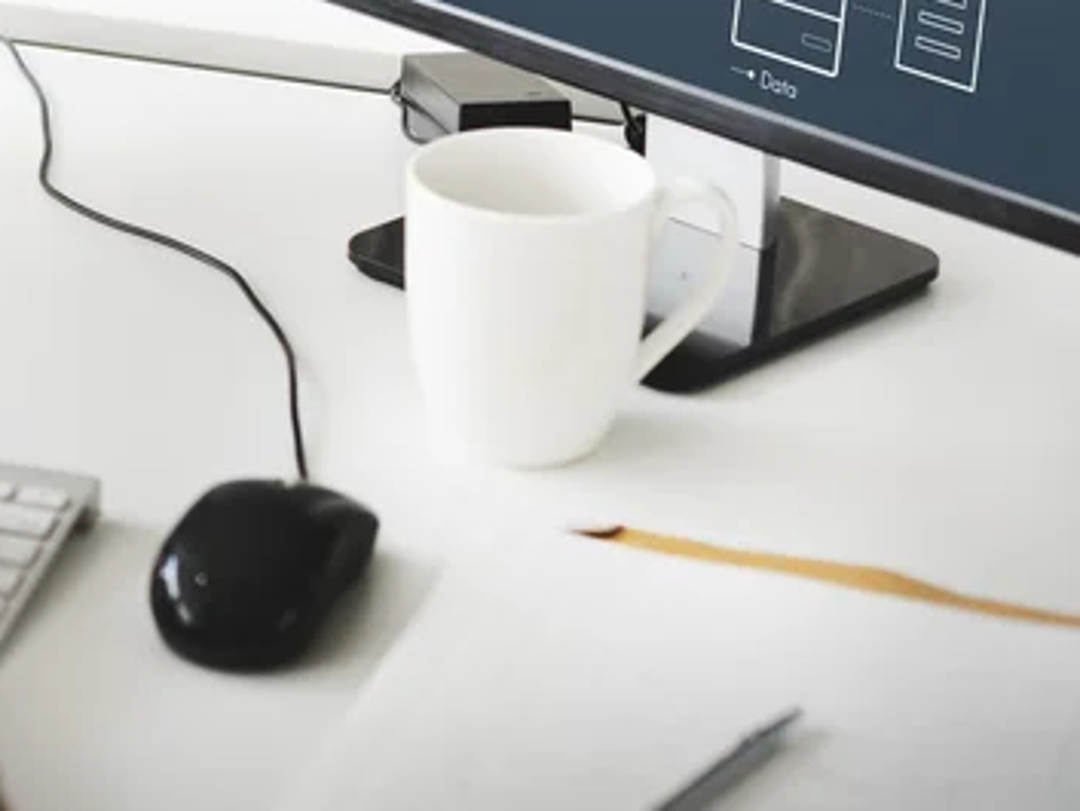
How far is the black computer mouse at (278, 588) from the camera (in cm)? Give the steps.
Edges: (151, 569), (366, 569)
Physical size ≈ 7.0 cm
Size in pixels = 366 − 151 = 215 px
Focal length ≈ 4350 px
Depth = focal length × physical size / size in pixels = 4350 × 7.0 / 215 = 141.6 cm
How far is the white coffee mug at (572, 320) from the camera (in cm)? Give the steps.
Edges: (565, 130), (565, 465)
Physical size ≈ 11.7 cm
Size in pixels = 465 − 130 = 335 px
Depth = focal length × physical size / size in pixels = 4350 × 11.7 / 335 = 151.9 cm
